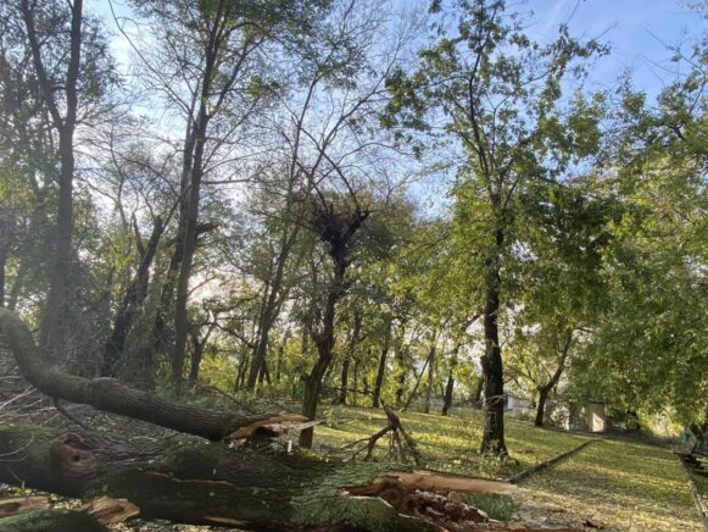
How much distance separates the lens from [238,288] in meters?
23.4

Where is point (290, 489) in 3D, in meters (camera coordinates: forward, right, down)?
(4.65, -0.52, 1.88)

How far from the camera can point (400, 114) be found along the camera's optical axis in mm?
12884

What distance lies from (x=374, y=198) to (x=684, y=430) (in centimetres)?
2247

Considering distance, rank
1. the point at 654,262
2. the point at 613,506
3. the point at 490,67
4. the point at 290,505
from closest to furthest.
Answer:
the point at 290,505
the point at 613,506
the point at 654,262
the point at 490,67

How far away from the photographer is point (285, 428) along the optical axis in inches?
213

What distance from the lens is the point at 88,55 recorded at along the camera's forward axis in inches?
609

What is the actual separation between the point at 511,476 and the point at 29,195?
12481 mm

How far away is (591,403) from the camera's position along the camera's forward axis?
3053 cm

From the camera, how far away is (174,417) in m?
5.53

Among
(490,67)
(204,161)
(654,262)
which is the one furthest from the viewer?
(204,161)

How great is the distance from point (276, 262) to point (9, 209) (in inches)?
360

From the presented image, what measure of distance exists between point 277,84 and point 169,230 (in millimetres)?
6435

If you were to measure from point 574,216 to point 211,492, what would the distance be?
28.6ft

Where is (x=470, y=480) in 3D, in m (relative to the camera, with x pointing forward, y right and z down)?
(5.06, 1.10, 2.01)

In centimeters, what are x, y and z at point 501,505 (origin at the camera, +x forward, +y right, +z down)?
(621, 171, 278)

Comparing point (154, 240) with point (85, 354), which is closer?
point (85, 354)

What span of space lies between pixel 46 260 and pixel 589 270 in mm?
11124

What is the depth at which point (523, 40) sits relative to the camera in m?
11.9

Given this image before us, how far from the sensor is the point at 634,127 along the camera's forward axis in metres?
10.7

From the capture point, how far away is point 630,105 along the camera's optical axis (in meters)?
10.7

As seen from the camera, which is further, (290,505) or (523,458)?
(523,458)

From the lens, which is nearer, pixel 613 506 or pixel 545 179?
pixel 613 506
